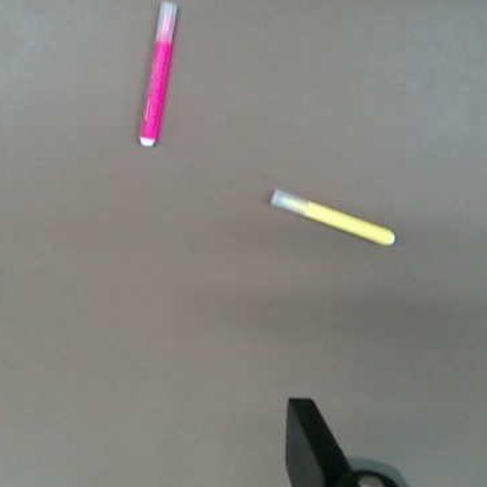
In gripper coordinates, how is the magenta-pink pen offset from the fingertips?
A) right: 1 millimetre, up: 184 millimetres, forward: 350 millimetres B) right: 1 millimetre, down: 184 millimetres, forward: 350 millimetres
A)
